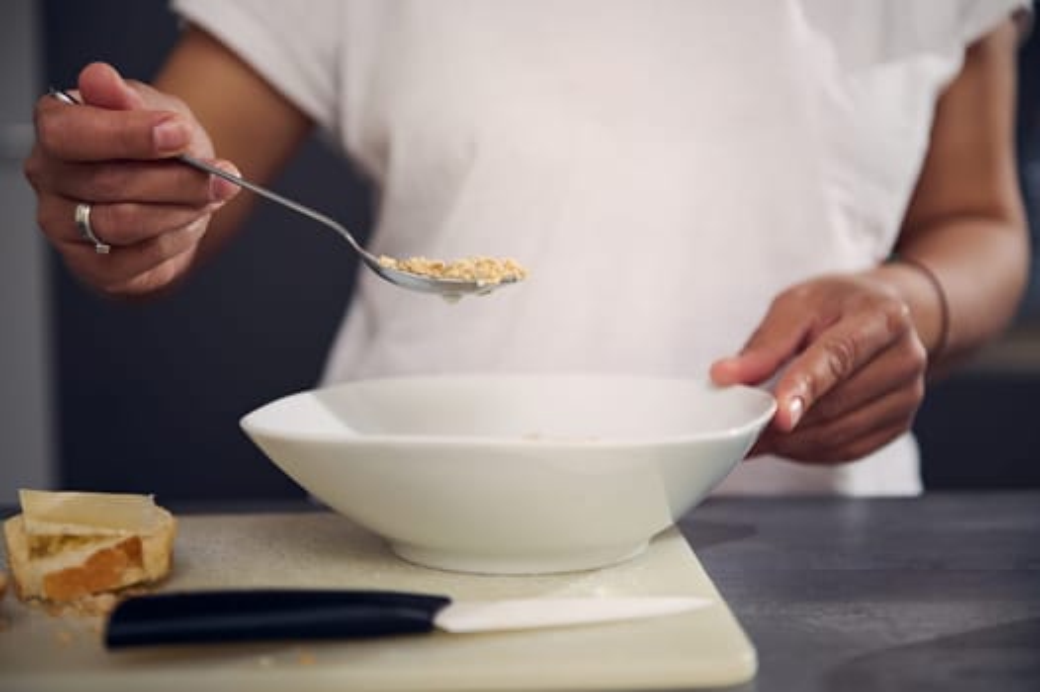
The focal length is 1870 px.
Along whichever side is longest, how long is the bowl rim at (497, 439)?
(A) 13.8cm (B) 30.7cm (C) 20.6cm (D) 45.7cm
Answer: (C)
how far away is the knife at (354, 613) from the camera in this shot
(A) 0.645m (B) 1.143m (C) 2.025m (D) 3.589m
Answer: (A)
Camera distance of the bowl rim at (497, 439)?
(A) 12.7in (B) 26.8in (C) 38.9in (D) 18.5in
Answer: (B)
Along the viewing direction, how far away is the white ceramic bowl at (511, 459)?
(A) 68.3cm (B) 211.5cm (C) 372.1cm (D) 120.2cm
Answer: (A)
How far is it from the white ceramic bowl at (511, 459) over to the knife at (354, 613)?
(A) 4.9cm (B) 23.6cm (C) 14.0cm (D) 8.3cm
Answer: (D)
